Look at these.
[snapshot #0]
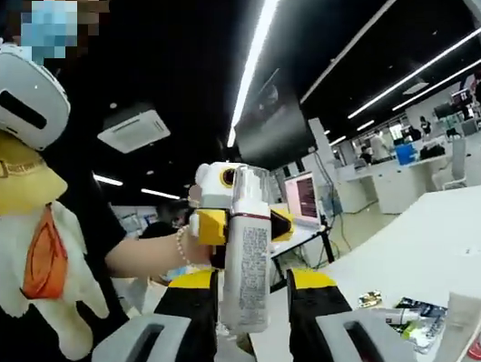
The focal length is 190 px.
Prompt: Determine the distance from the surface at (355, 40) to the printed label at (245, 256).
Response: Roughly 3.22 meters

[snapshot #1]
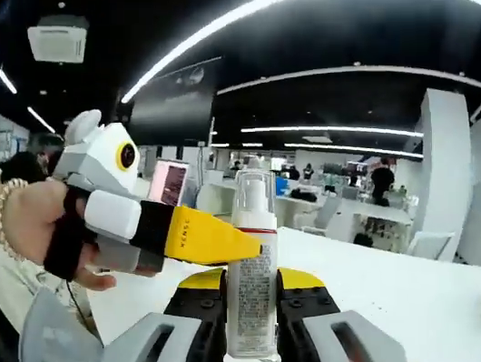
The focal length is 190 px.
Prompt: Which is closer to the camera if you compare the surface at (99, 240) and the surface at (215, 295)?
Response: The surface at (215, 295)

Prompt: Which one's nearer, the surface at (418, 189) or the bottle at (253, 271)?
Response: The bottle at (253, 271)

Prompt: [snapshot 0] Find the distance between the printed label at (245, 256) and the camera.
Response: Roughly 0.10 meters

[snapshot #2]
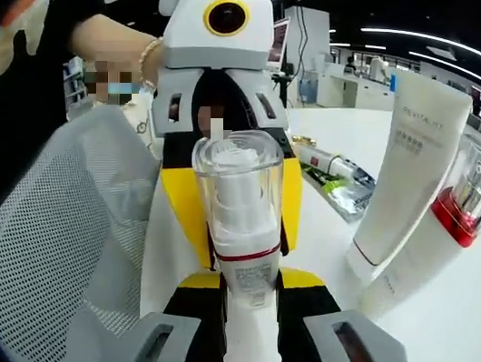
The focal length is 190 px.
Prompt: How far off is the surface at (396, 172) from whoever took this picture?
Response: Roughly 0.10 meters

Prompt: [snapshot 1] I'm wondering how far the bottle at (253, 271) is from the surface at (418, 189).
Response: Roughly 6.23 meters

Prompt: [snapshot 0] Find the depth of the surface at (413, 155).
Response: Roughly 1.78 meters

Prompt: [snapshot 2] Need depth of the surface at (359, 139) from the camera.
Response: Roughly 0.43 meters

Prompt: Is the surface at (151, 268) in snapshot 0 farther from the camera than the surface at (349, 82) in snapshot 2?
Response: No

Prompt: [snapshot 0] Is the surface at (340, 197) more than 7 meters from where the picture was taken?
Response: No

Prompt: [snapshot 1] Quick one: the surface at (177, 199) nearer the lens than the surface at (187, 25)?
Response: Yes

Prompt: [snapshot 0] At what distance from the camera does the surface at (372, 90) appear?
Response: Roughly 3.51 meters

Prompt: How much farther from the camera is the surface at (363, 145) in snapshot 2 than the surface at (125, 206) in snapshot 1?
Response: 0.32 meters

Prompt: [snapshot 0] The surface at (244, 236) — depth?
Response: Roughly 0.11 meters

